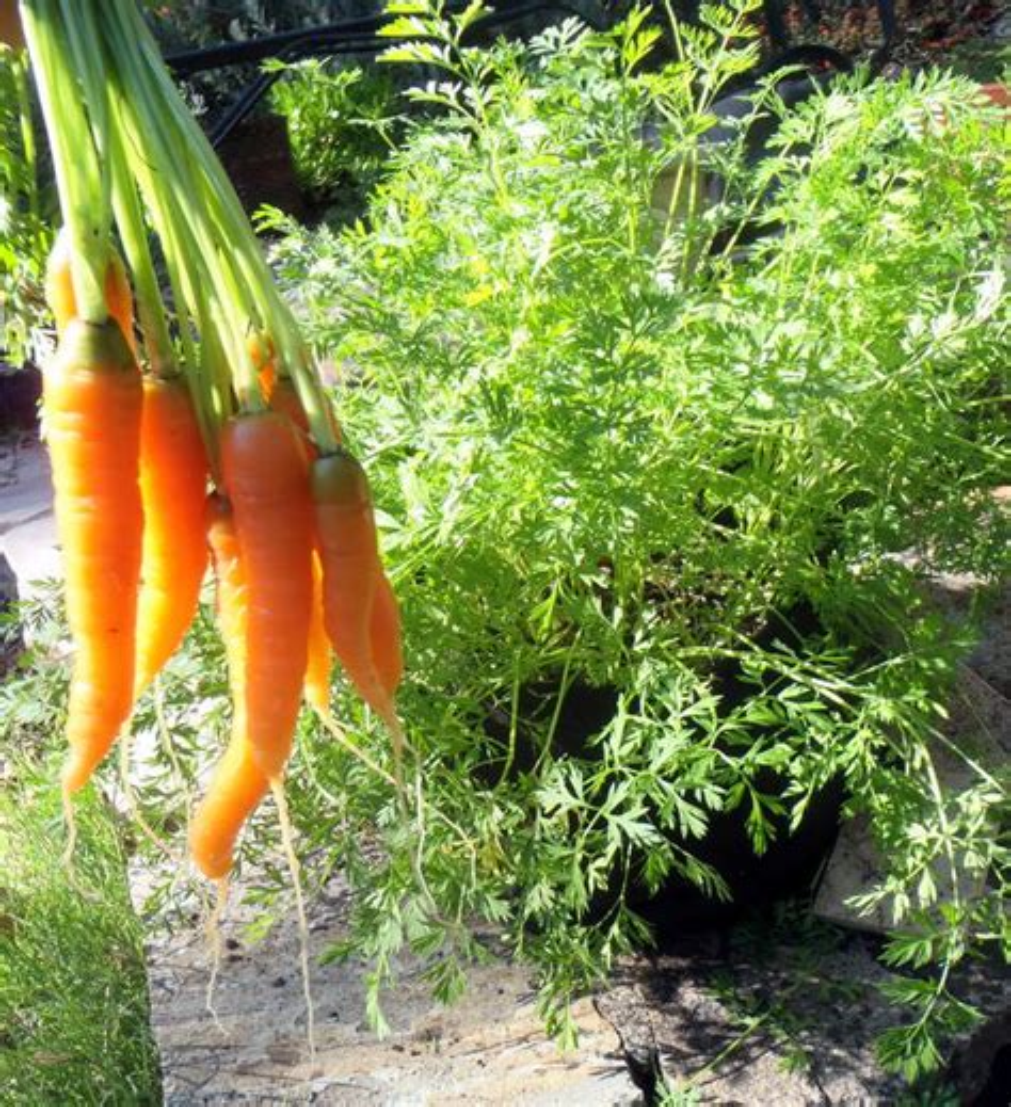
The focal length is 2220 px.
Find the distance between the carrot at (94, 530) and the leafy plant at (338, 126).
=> 274.8 cm
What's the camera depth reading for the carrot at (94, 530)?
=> 81.0 cm
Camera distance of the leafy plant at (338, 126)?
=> 347.6 cm
